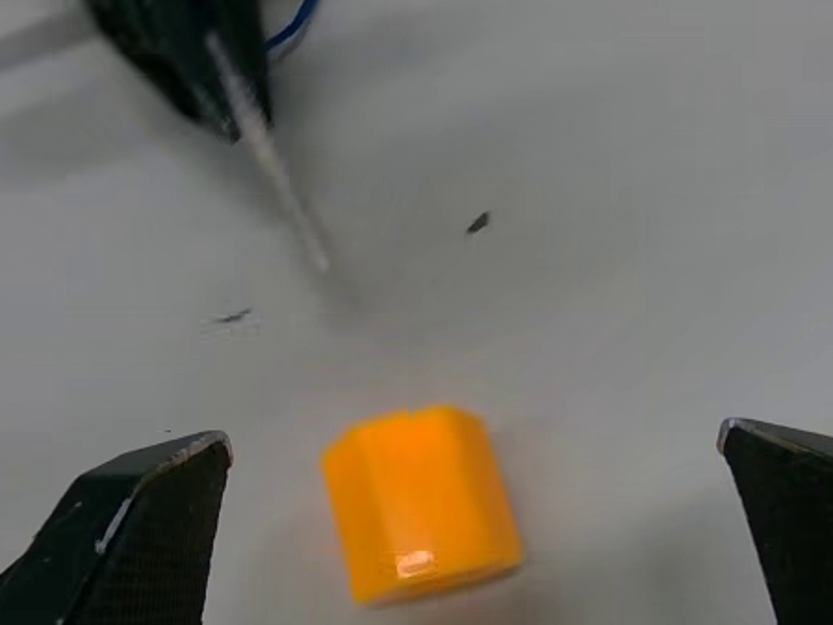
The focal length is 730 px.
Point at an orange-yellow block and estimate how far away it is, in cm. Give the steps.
Location: (420, 499)
Endpoints: (336, 523), (504, 481)
Size in pixels = √((504 − 336)² + (523 − 481)²) = 173 px
True size ≈ 3.1 cm
Distance from the camera = focal length × true size / size in pixels = 730 × 3.1 / 173 = 13.1 cm
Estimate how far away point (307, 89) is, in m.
0.181
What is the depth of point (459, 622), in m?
0.131
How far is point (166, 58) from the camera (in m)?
0.147
